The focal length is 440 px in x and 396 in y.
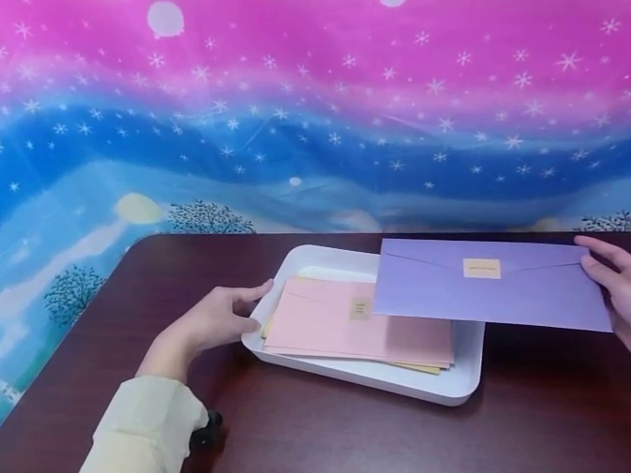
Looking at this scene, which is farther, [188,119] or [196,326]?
[188,119]

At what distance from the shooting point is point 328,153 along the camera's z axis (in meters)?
0.565

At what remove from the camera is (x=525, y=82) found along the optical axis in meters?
0.412

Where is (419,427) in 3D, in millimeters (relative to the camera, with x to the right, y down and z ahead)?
(105, 213, 459)

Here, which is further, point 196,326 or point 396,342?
point 396,342

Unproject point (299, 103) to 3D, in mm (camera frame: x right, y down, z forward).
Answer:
(-19, -180, 520)

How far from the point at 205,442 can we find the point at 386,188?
373 millimetres

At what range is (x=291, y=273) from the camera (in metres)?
0.611

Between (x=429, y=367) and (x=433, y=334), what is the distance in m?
0.044

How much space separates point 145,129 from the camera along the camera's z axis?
0.578 m

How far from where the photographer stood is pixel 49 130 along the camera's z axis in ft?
1.935

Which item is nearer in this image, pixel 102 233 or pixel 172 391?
pixel 172 391

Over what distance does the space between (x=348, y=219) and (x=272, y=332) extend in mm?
220

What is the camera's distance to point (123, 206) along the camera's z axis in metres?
0.711

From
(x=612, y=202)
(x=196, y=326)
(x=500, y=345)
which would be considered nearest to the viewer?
(x=196, y=326)

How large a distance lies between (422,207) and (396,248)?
0.123m

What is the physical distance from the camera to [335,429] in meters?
0.472

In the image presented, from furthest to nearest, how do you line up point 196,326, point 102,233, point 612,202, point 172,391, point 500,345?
point 102,233 > point 612,202 > point 500,345 > point 196,326 > point 172,391

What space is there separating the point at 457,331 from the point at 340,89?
1.098 feet

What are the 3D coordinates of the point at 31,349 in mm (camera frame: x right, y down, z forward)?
(-353, 155, 580)

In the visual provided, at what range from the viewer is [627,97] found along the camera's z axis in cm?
39.5

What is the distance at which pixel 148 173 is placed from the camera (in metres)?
0.659

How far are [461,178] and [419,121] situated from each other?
0.346 ft
